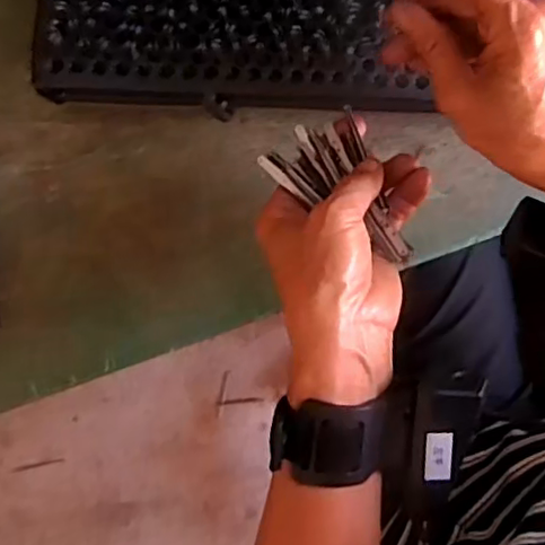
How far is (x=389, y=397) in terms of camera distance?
326 mm

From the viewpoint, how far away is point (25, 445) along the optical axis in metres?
1.060

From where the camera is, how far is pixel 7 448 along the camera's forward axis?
1.056 metres

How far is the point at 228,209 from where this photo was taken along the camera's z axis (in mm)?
445

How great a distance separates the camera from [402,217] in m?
0.362

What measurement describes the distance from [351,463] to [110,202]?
0.235 meters

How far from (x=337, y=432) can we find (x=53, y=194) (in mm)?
251

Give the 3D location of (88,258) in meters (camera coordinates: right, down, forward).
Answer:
(-0.109, -0.013, 0.459)

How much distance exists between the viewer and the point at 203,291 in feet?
1.475

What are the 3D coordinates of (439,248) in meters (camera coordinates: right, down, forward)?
(0.112, -0.016, 0.437)

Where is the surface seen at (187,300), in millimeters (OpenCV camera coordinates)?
(-48, 14, 452)

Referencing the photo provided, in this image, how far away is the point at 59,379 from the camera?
0.466 m

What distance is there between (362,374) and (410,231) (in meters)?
0.149

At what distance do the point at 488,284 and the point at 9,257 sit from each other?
313mm

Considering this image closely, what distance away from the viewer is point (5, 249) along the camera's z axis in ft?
1.539

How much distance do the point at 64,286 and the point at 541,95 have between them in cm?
31.6

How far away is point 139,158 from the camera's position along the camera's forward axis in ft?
1.481

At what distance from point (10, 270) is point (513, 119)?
1.081ft
